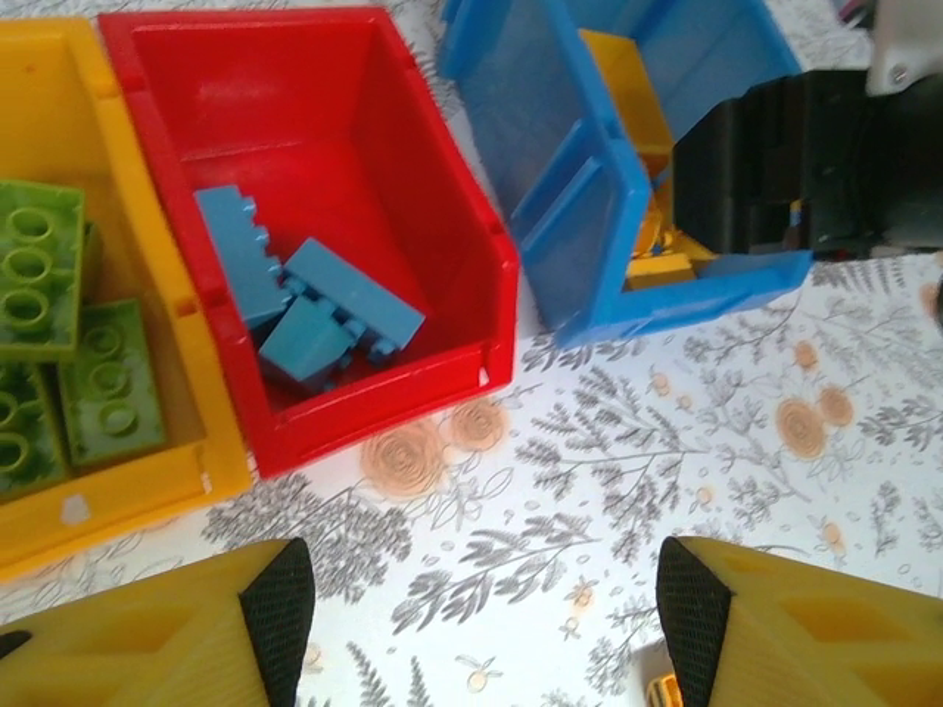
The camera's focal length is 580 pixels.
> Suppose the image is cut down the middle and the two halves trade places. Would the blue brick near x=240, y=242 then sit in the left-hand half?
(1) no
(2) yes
(1)
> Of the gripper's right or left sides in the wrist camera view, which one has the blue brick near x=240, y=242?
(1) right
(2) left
(2)
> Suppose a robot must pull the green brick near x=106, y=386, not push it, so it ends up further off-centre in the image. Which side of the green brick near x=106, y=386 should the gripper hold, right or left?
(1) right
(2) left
(2)
